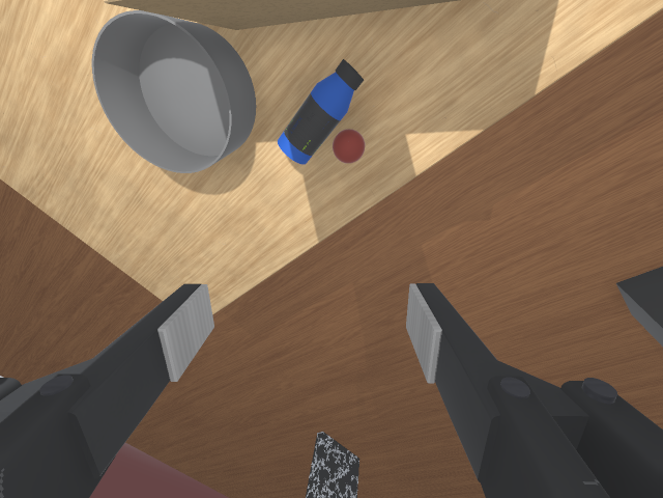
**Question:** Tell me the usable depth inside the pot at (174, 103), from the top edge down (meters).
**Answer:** 0.065

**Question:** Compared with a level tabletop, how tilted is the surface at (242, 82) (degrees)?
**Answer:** 89

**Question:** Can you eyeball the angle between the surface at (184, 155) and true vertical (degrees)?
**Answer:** 2

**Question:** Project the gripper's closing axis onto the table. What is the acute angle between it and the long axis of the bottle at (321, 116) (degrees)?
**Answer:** 49

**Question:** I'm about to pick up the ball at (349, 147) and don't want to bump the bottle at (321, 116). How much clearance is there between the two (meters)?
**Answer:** 0.007

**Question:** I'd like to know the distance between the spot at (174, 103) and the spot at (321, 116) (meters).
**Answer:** 0.202

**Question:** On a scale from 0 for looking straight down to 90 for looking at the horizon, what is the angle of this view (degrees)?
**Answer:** 34

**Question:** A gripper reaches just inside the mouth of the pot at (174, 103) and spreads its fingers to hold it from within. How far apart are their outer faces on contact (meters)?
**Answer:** 0.148

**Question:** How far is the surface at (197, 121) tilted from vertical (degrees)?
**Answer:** 90

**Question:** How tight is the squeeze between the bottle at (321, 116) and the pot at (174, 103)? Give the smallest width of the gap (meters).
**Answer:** 0.040

